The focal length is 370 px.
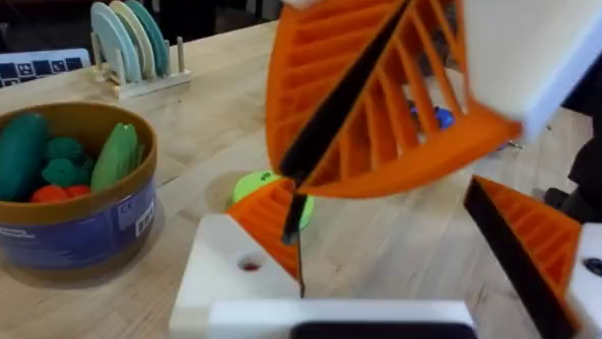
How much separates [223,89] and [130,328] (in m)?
0.431

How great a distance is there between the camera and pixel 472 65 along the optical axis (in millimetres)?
103

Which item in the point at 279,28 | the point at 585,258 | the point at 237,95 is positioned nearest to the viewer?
the point at 585,258

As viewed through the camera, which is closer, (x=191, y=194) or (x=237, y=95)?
(x=191, y=194)

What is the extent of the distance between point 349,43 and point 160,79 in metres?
0.526

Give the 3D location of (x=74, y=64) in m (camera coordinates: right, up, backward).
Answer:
(-0.891, 0.413, -1.448)

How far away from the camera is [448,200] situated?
0.473 meters

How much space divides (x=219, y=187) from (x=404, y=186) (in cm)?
33.2

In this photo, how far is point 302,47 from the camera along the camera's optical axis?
141mm

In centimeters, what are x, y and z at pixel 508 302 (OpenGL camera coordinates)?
(19.9, -12.8, -35.7)

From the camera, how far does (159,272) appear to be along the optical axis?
323mm

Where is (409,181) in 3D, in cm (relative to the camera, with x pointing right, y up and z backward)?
(3.4, -0.4, -11.6)

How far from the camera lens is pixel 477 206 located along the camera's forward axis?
0.131m

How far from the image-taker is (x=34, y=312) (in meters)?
0.278

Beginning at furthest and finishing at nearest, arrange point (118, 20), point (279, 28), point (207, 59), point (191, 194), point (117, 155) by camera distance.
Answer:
1. point (207, 59)
2. point (118, 20)
3. point (191, 194)
4. point (117, 155)
5. point (279, 28)

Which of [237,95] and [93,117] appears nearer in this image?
[93,117]

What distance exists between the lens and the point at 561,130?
2.344 feet

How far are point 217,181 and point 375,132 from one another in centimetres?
33.5

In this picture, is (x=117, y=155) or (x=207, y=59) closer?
(x=117, y=155)

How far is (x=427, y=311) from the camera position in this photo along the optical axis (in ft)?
0.228

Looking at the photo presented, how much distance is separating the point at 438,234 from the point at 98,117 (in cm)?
37.2

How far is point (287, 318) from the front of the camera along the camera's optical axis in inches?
2.77

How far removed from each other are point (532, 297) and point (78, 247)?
0.282m
